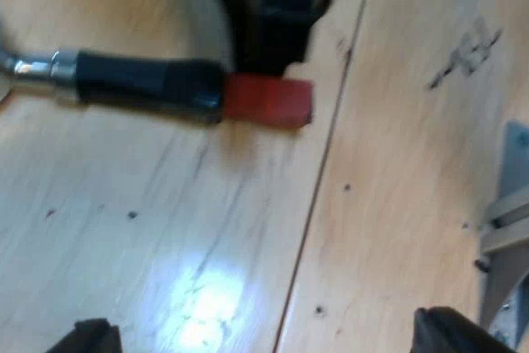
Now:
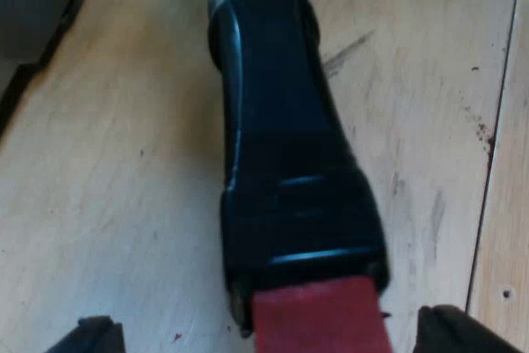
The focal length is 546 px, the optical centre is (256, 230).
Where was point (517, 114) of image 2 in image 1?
[376, 30]
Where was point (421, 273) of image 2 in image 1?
[279, 166]
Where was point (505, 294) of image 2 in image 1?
[346, 187]
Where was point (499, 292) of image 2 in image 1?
[342, 185]
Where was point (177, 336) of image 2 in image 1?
[51, 211]
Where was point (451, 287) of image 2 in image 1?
[303, 179]
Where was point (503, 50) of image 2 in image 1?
out of view
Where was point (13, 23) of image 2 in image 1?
out of view
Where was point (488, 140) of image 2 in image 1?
[349, 52]
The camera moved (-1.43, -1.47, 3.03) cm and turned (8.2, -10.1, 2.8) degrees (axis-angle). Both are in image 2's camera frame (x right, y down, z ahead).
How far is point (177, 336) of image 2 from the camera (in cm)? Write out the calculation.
Match in image 1: (51, 211)
Lens distortion: small
Corrected for the turn = (51, 211) rotated by (-8.2, 10.1, -2.8) degrees = (155, 296)
Parallax in y = 296 - 336 = -40 px
Pixels from centre = 296 - 230 = 66 px
Depth = (focal length × move down - pixels from centre × move ahead) / parallax = (546 × (-1.47) - 66 × 3.03) / (-40) = (-802.62 - 199.98) / (-40) = -1002.6 / (-40) = 25.1 cm
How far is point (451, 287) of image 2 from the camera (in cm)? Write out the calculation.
Match in image 1: (303, 179)
Lens distortion: small
Corrected for the turn = (303, 179) rotated by (-8.2, 10.1, -2.8) degrees = (402, 252)
Parallax in x = 402 - 451 = -49 px
Pixels from centre = 402 - 256 = 146 px
Depth = (focal length × move right - pixels from centre × move ahead) / parallax = (546 × (-1.43) - 146 × 3.03) / (-49) = (-780.78 - 442.38) / (-49) = -1223.16 / (-49) = 25.0 cm
